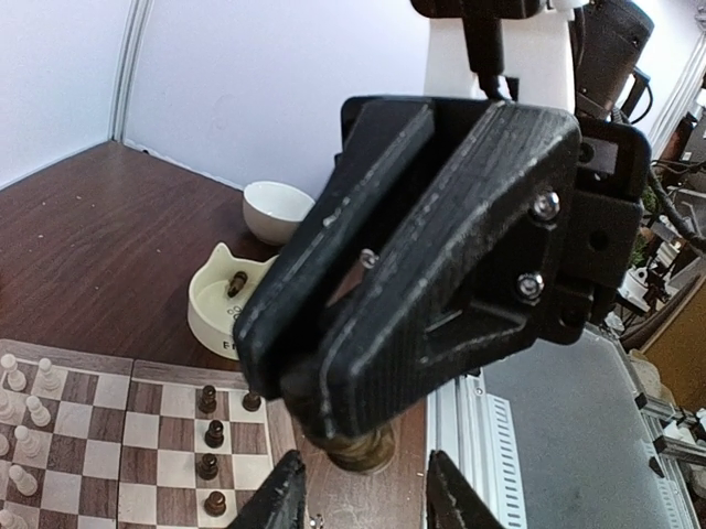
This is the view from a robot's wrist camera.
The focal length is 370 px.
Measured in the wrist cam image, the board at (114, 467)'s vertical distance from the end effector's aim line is 12.5 centimeters down.
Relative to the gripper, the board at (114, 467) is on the left.
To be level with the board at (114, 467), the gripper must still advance 6.3 centimeters.
